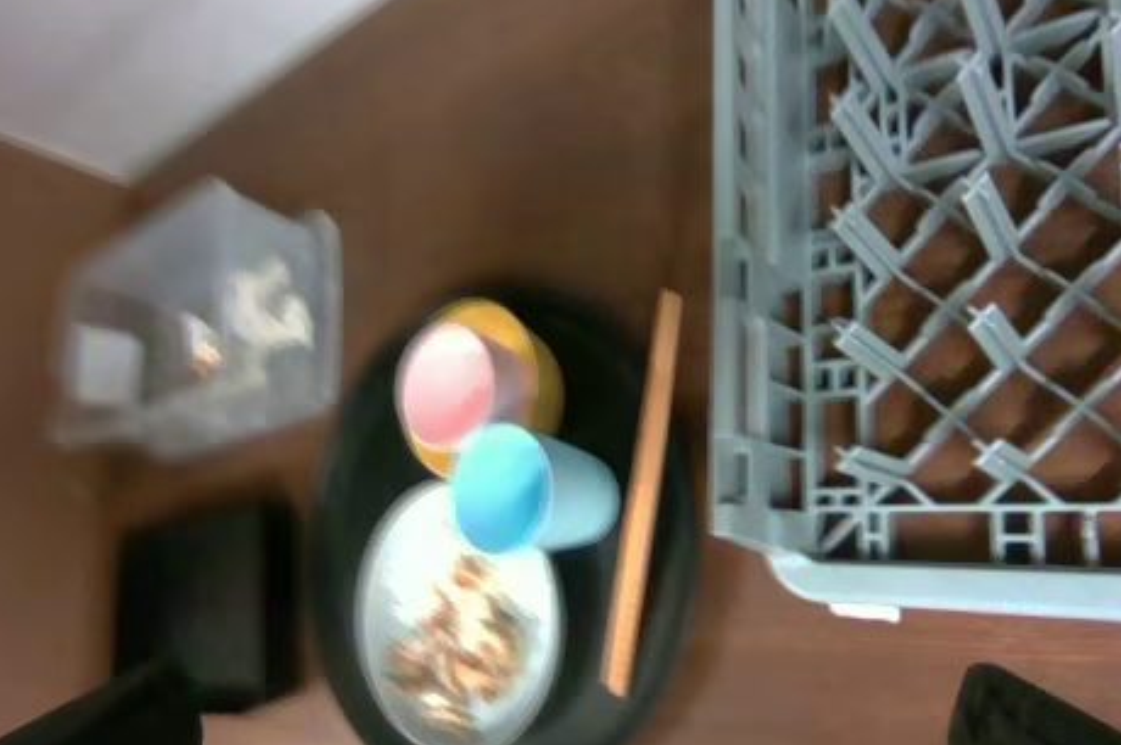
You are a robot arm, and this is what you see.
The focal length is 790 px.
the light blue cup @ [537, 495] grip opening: 66 millimeters
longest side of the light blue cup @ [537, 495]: 100 millimeters
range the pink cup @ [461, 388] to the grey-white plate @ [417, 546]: 137 millimeters
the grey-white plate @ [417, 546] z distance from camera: 583 millimeters
